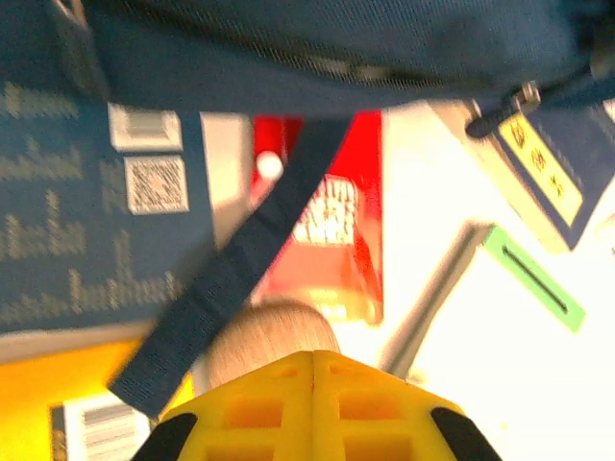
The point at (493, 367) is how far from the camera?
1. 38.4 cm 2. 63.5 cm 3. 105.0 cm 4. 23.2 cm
4. 23.2 cm
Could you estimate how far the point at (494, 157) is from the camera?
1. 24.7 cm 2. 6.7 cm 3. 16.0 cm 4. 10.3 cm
1. 24.7 cm
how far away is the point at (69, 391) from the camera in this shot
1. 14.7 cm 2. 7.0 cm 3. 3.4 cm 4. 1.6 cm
1. 14.7 cm
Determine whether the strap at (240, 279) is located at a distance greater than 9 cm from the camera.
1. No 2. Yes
2. Yes
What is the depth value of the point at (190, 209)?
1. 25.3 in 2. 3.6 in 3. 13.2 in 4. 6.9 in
4. 6.9 in
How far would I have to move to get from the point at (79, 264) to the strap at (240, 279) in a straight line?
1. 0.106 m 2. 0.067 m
2. 0.067 m
